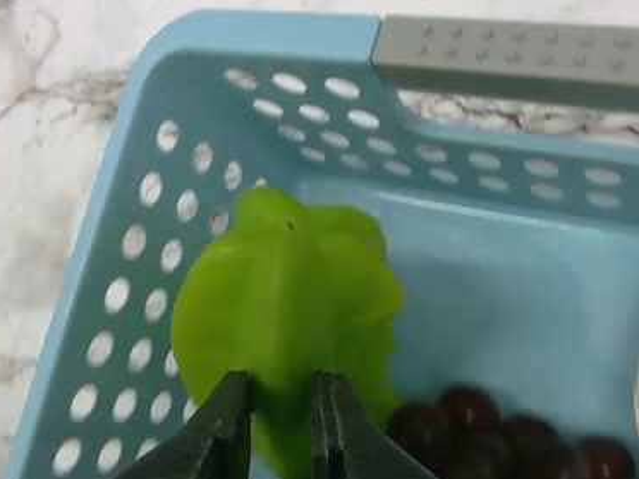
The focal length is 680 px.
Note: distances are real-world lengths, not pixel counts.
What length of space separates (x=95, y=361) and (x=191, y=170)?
0.059 meters

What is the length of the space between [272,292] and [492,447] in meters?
0.070

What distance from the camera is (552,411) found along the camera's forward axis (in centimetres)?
19.4

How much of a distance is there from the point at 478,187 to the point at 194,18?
92mm

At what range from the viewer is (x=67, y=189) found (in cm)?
29.5

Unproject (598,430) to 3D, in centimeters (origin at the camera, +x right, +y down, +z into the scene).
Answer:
(7.9, 5.4, 18.7)

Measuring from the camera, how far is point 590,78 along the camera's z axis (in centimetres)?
12.9

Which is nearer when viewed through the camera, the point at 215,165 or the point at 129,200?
the point at 129,200

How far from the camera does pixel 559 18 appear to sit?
224 mm

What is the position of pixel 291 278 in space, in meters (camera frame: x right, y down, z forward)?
(-0.006, 0.009, 0.152)

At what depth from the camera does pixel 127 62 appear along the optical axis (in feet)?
0.978

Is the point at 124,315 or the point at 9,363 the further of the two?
the point at 9,363

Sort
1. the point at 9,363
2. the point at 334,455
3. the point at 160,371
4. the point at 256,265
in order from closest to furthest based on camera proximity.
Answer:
the point at 334,455
the point at 256,265
the point at 160,371
the point at 9,363

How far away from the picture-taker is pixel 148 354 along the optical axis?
0.649ft

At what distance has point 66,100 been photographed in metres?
0.309

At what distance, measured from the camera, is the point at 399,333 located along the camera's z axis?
0.218m

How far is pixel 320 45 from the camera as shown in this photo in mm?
154

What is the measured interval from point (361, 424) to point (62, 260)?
8.46 inches

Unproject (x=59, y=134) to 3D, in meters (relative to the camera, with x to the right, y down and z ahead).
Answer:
(-0.116, -0.046, 0.306)

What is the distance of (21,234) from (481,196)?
20.4 centimetres

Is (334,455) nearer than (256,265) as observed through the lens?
Yes

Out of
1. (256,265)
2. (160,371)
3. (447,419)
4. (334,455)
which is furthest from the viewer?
(160,371)

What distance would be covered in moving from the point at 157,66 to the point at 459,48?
0.253 feet
